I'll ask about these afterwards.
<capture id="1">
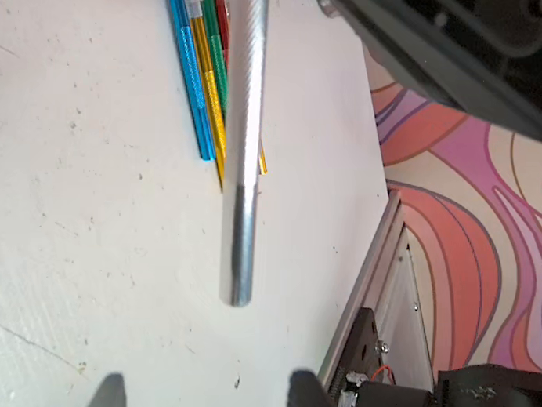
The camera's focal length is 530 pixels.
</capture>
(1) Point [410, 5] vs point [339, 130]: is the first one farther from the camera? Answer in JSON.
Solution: {"estimate": false}
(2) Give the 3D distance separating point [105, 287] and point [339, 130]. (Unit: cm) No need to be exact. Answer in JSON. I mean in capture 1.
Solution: {"estimate_cm": 31}
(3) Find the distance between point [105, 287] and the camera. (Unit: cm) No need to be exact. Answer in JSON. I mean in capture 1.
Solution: {"estimate_cm": 21}
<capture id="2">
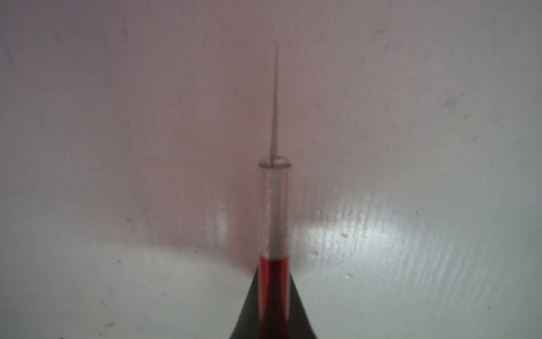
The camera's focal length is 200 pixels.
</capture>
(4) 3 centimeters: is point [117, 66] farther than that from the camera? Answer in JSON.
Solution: {"estimate": true}
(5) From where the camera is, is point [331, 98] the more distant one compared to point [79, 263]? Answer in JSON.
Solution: {"estimate": false}
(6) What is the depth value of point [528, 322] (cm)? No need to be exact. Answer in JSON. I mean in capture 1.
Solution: {"estimate_cm": 70}
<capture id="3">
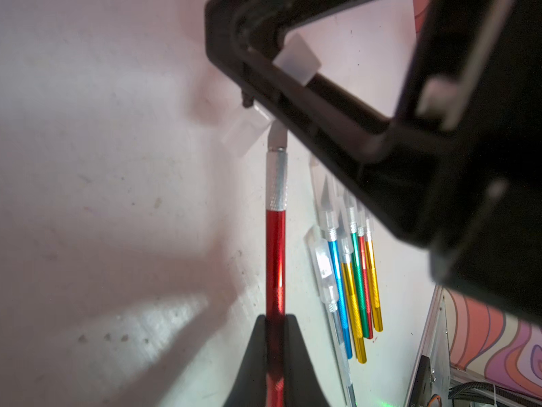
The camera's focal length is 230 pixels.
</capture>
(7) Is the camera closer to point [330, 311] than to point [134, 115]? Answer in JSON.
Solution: {"estimate": false}
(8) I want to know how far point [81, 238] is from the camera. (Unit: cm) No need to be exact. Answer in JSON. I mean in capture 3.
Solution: {"estimate_cm": 6}
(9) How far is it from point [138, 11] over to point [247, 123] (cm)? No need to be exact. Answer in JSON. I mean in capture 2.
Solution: {"estimate_cm": 5}
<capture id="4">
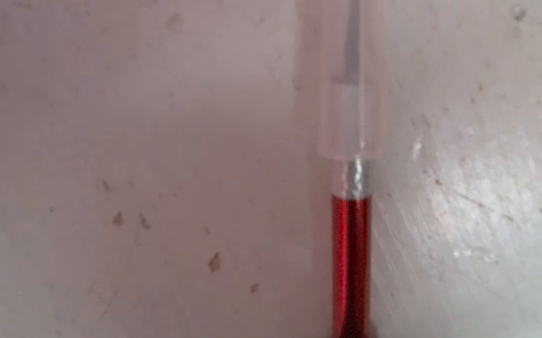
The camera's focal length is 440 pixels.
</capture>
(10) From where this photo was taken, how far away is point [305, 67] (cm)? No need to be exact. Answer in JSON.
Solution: {"estimate_cm": 8}
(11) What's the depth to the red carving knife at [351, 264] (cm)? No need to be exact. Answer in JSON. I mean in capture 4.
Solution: {"estimate_cm": 9}
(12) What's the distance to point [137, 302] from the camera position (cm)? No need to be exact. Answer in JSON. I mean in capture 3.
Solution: {"estimate_cm": 8}
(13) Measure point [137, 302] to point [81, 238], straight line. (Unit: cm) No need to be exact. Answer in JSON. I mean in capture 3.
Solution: {"estimate_cm": 3}
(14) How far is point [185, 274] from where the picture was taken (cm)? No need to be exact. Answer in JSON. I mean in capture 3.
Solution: {"estimate_cm": 9}
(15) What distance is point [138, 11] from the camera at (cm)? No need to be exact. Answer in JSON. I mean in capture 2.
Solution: {"estimate_cm": 6}
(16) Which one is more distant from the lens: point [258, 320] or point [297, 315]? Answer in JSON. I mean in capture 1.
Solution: {"estimate": "point [297, 315]"}
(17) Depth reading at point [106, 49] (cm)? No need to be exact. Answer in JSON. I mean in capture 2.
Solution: {"estimate_cm": 7}
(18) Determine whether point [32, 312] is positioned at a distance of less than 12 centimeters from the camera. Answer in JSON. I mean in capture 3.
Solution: {"estimate": true}
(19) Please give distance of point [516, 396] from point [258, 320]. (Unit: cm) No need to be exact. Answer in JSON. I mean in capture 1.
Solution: {"estimate_cm": 18}
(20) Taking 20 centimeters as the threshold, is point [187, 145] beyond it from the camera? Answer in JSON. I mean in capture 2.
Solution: {"estimate": false}
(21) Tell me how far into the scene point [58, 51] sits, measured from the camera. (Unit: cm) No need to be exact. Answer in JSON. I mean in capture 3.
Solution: {"estimate_cm": 6}
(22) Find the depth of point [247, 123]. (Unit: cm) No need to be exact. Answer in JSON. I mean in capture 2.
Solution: {"estimate_cm": 7}
